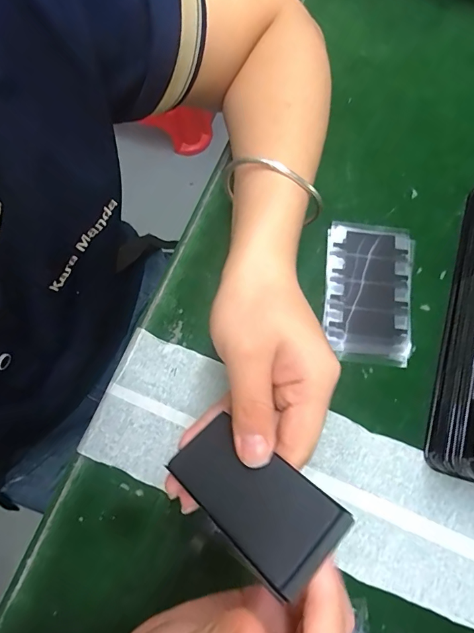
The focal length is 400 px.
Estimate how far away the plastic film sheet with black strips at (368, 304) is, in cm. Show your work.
Edge pixels: (372, 226), (365, 363)
True size ≈ 10.3 cm
Apparent size = √((372 - 365)² + (363 - 226)²) = 137 px
Distance = focal length · true size / apparent size = 400 · 10.3 / 137 = 30.1 cm
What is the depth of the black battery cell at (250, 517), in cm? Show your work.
Edge pixels: (180, 449), (322, 563)
True size ≈ 7.8 cm
Apparent size = √((322 - 180)² + (563 - 449)²) = 182 px
Distance = focal length · true size / apparent size = 400 · 7.8 / 182 = 17.1 cm
